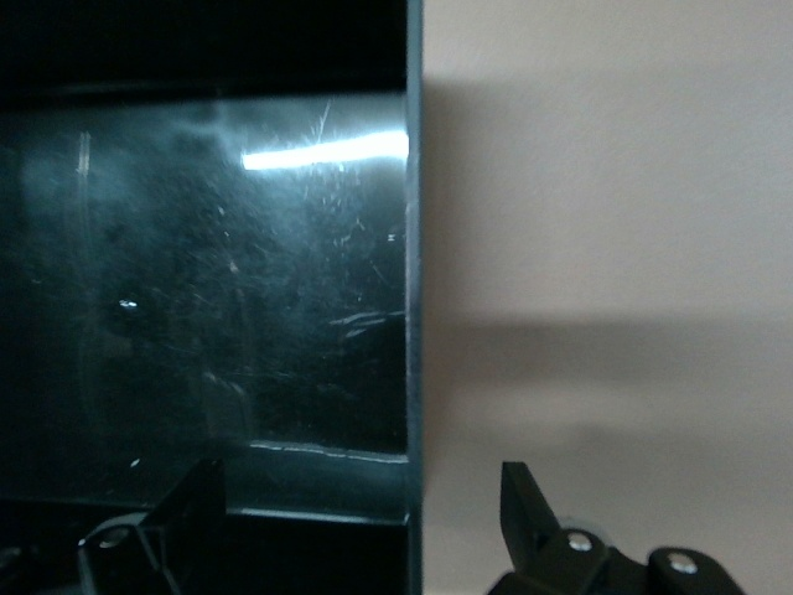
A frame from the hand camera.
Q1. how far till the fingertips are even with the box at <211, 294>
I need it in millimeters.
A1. around 89 mm

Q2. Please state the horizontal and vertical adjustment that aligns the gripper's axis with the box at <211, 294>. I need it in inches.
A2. 3.3 in to the left, 2.1 in up

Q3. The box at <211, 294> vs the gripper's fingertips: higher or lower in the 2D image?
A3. higher

